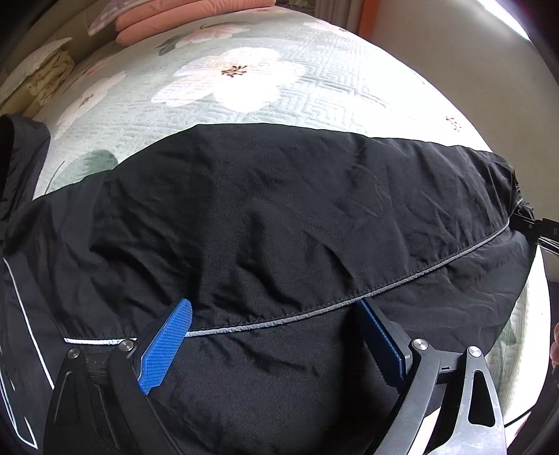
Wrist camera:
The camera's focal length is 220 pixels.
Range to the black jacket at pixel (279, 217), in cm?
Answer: 12.7 centimeters
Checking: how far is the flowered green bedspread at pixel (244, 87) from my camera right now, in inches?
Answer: 8.2 inches
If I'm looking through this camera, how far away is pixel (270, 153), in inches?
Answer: 5.7 inches
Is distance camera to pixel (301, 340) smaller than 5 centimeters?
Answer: no
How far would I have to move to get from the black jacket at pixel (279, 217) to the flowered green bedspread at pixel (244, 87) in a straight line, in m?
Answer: 0.190 meters
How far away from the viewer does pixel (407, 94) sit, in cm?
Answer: 22.7 centimeters
